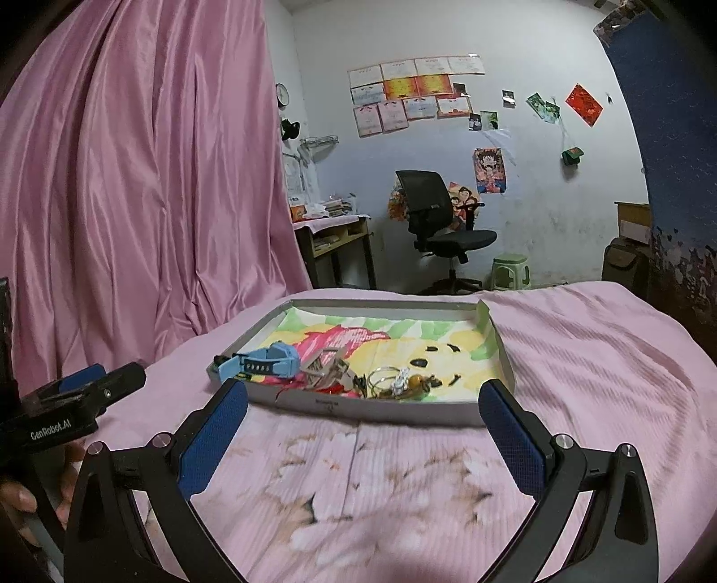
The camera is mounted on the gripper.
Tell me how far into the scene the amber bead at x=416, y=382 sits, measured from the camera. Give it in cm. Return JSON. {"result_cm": 26.5}
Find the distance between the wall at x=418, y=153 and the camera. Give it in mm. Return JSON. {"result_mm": 1851}
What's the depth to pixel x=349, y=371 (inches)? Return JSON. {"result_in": 12.3}
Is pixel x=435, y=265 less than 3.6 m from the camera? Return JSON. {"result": true}
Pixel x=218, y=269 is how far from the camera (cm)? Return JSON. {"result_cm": 91.5}
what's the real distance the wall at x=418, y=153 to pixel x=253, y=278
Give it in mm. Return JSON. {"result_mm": 1593}
